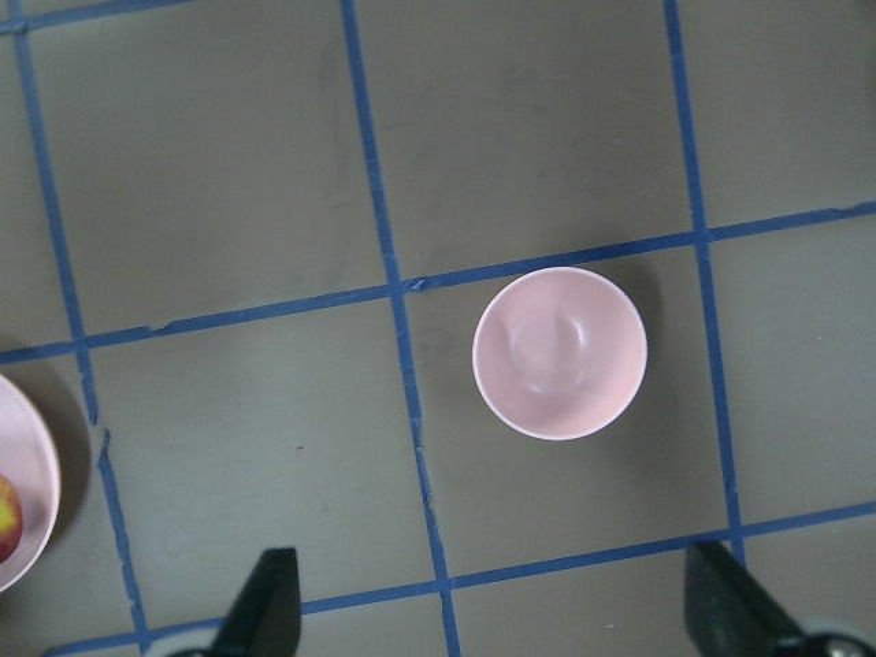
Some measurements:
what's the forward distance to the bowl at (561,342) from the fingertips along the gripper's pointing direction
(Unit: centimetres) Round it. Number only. 33
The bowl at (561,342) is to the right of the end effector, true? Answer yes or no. yes
